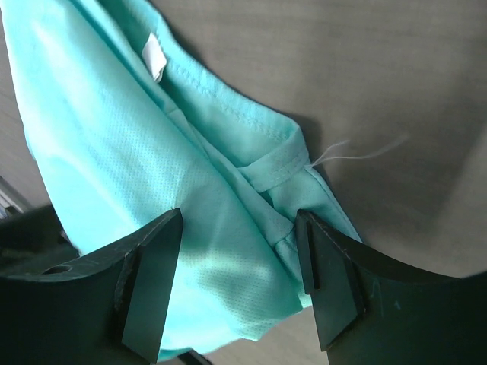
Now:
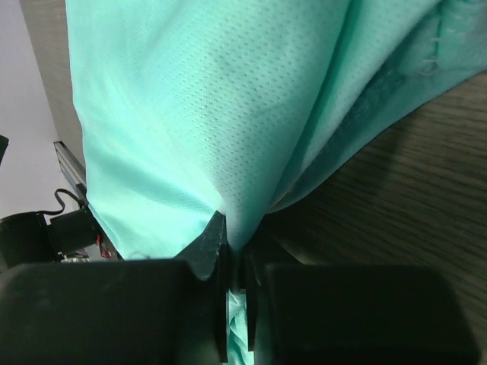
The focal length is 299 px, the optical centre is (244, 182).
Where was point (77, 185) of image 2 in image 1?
[6, 208]
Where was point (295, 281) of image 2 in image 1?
on the gripper
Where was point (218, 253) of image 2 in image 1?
on the gripper
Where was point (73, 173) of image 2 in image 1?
[0, 194]
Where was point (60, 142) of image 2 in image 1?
out of view
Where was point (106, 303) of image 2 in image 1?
on the gripper
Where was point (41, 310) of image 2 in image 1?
on the gripper
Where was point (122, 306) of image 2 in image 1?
on the gripper
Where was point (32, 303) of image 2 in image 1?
on the gripper
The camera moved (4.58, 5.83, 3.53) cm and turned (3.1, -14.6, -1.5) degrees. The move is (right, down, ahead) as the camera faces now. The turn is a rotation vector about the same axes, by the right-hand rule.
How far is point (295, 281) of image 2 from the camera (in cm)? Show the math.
In image 1: it moves with the camera, so can't triangulate
Depth ≈ 3.6 cm
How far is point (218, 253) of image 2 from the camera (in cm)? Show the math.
In image 1: it moves with the camera, so can't triangulate
Depth ≈ 8.8 cm
